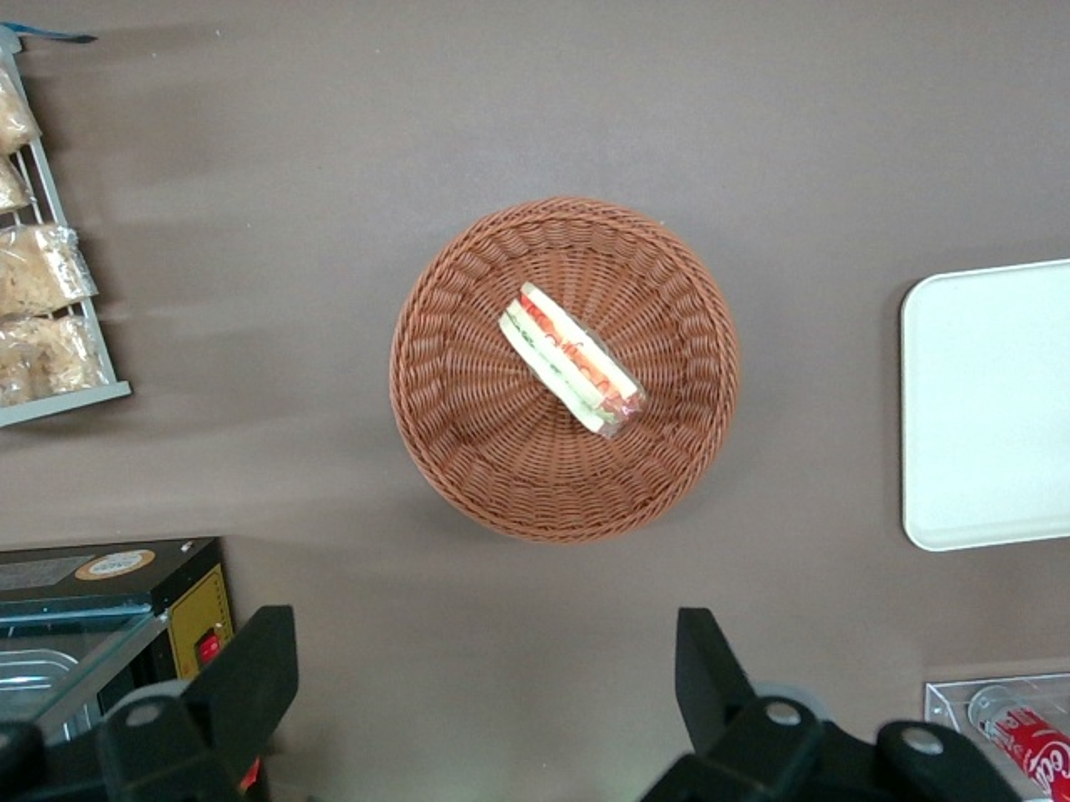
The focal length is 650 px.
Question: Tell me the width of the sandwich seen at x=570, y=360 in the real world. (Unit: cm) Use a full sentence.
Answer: In reality, the sandwich seen at x=570, y=360 is 5.1 cm wide.

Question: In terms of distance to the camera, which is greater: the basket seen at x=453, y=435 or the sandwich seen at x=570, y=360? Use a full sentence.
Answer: Comparing the basket seen at x=453, y=435 with the sandwich seen at x=570, y=360, the object at greater depth is the basket.

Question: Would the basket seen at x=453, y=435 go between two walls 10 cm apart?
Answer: no

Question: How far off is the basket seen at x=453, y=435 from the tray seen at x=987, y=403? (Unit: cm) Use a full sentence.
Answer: The estimated distance from the basket seen at x=453, y=435 to the tray seen at x=987, y=403 is 49.9 cm.

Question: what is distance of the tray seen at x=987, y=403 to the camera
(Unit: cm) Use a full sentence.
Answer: The depth of the tray seen at x=987, y=403 is 60.4 cm.

